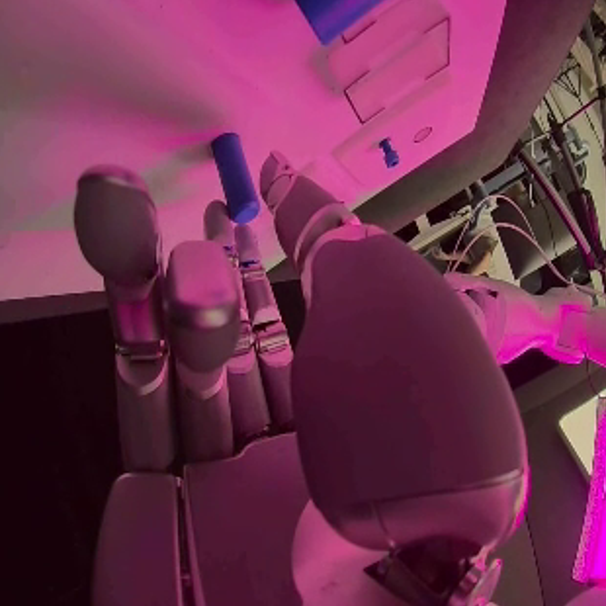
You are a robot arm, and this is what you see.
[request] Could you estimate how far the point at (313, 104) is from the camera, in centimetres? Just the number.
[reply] 15
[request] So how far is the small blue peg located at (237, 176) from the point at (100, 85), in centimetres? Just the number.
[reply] 7
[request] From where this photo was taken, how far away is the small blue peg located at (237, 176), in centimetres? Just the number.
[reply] 12
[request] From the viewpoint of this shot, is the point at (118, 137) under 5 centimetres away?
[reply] No
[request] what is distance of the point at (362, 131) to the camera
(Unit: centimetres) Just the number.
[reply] 19
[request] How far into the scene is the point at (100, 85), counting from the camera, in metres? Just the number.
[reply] 0.07
